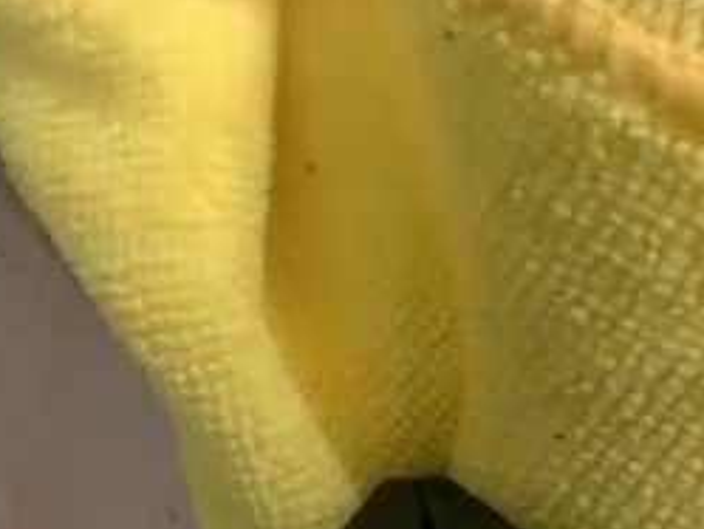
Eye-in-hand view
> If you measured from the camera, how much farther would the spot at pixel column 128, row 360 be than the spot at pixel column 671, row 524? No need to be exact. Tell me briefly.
Close to 47 millimeters.
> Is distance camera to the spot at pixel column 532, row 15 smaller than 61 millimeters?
no
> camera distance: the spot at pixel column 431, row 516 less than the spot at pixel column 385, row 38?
yes
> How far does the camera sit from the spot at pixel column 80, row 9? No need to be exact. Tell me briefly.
Around 121 millimeters.
